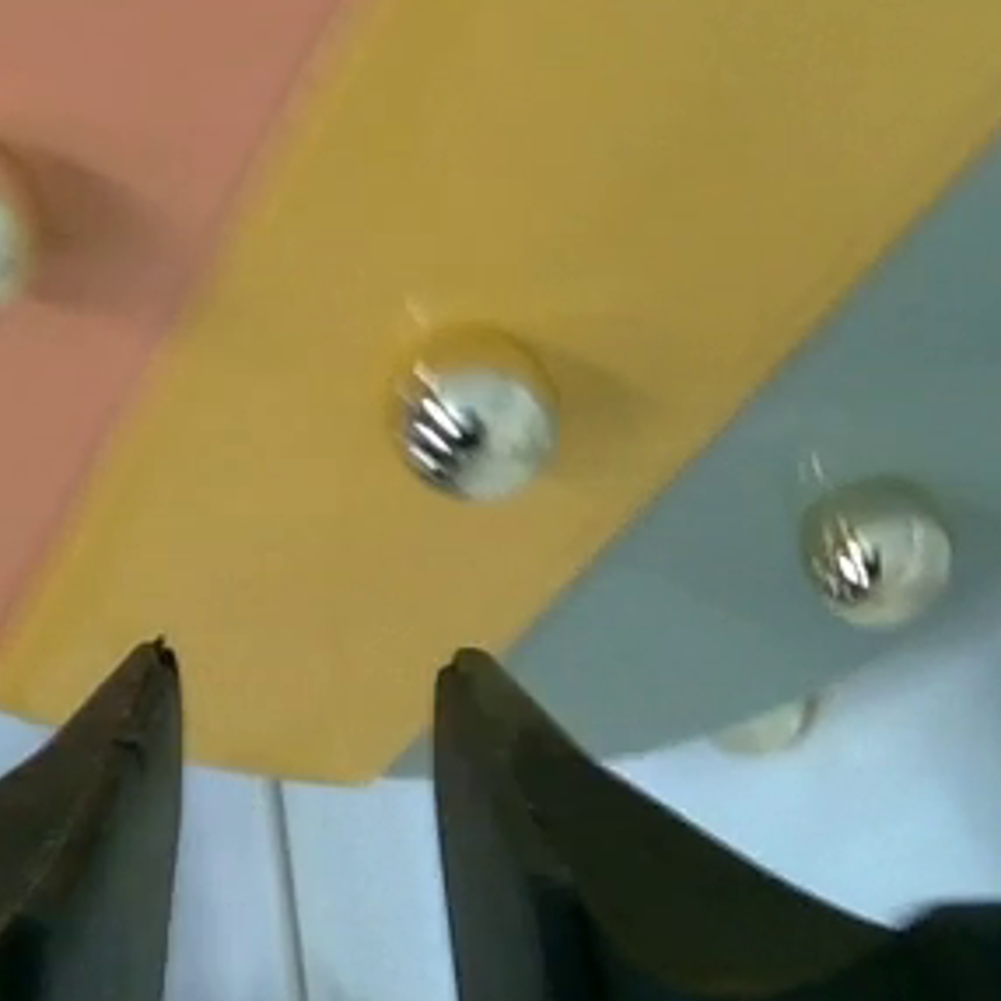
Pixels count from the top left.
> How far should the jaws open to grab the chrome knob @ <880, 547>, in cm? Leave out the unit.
2.1
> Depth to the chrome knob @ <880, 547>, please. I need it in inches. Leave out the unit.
8.1
